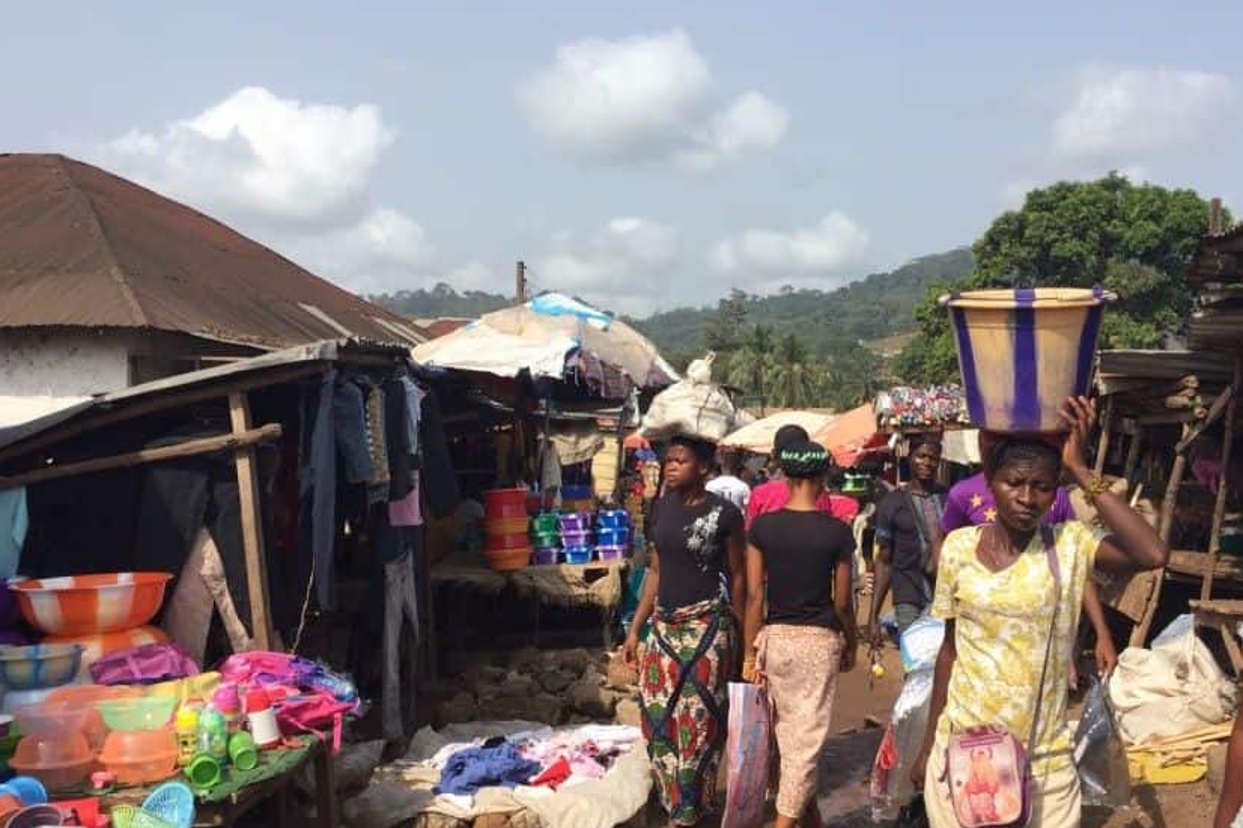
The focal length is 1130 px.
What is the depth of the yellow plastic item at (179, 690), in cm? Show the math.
Edges: (147, 693), (221, 675)
Physical span: about 32.8 cm
Span in the image = sqrt((221 - 147)^2 + (693 - 675)^2) = 76 px
Depth = focal length * physical span / span in the image = 1130 * 32.8 / 76 = 487.7 cm
